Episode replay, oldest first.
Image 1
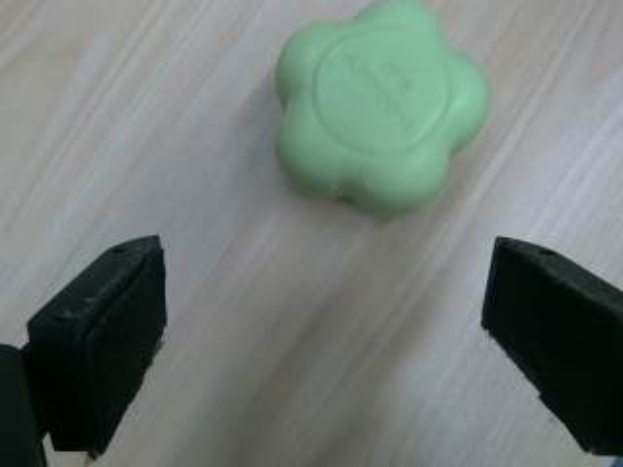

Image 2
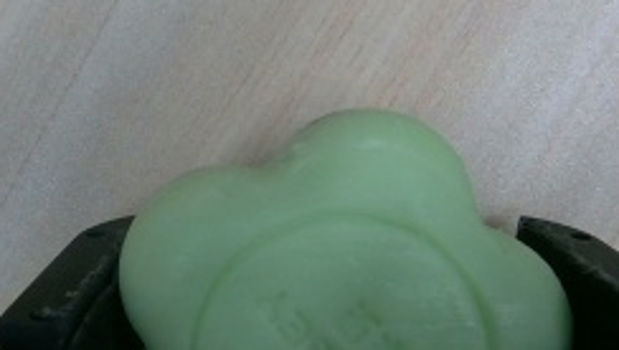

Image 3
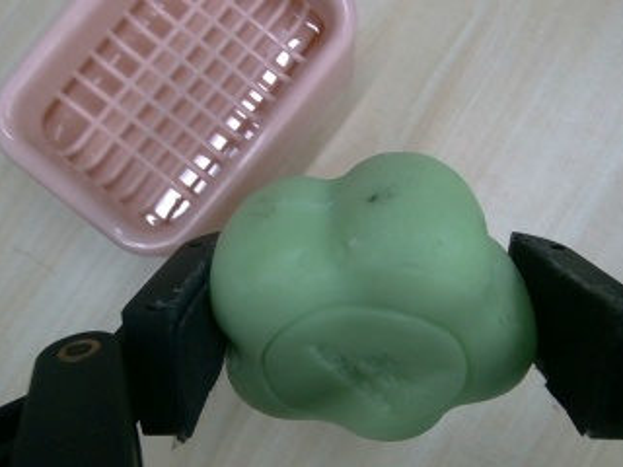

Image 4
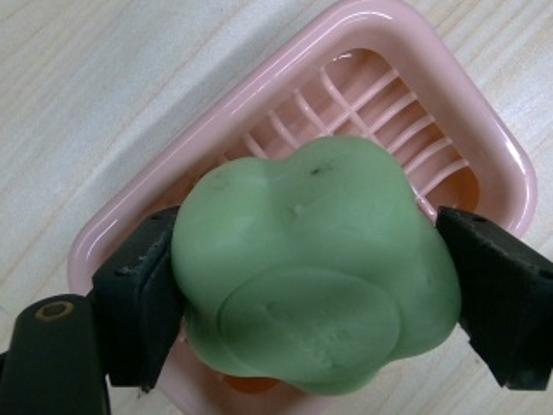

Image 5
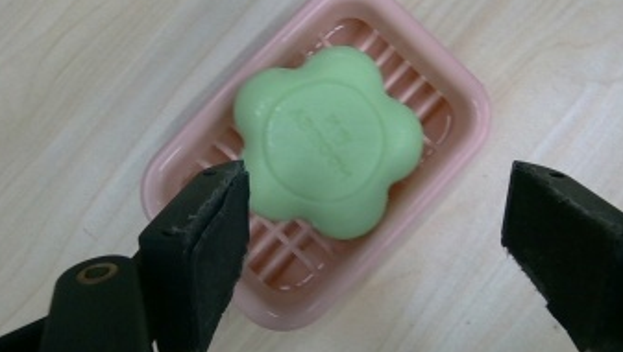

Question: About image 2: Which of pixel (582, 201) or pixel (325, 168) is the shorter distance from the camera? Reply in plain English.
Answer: Of pixel (582, 201) and pixel (325, 168), nearest the camera position is pixel (325, 168).

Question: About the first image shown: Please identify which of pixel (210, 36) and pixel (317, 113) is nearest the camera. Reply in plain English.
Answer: Between pixel (210, 36) and pixel (317, 113), the one closer to the camera is pixel (317, 113).

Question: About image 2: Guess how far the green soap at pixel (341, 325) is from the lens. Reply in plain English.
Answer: The estimated depth of the green soap at pixel (341, 325) from the camera is 61 mm.

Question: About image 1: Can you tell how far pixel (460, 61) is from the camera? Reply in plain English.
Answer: Pixel (460, 61) has a depth from the camera of 125 mm.

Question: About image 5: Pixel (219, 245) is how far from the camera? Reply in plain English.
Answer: The camera sees pixel (219, 245) at a depth of 81 mm.

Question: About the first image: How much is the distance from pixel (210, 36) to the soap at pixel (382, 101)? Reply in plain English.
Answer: Measured point to point, pixel (210, 36) and the soap at pixel (382, 101) are 80 mm apart.

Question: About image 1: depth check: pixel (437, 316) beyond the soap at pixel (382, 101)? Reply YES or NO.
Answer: YES.

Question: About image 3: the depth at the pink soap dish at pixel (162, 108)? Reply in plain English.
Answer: The distance between the lens and the pink soap dish at pixel (162, 108) is 169 mm.

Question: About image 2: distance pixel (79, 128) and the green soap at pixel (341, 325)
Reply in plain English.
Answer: The segment joining pixel (79, 128) and the green soap at pixel (341, 325) has a length of 68 mm.

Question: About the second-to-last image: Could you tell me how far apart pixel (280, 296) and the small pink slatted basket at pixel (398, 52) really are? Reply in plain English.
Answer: In the real scene, pixel (280, 296) and the small pink slatted basket at pixel (398, 52) are separated by 77 mm, point to point.

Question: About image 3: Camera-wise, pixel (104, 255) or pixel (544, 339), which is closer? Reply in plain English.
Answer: Of pixel (104, 255) and pixel (544, 339), the shallower in depth is pixel (544, 339).

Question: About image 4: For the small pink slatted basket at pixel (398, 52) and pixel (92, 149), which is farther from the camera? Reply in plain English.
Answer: Looking at the small pink slatted basket at pixel (398, 52) and pixel (92, 149), the one further back is pixel (92, 149).

